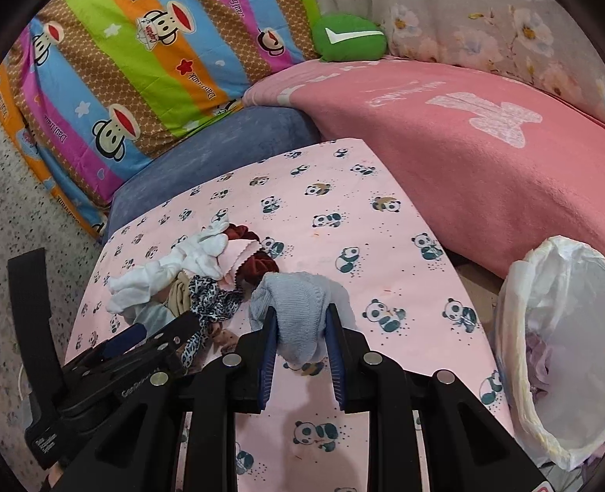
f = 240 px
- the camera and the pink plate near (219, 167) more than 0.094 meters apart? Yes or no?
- no pink plate in view
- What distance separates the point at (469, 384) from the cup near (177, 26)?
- not visible
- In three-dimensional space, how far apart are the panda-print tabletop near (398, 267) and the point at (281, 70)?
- 1.07 meters
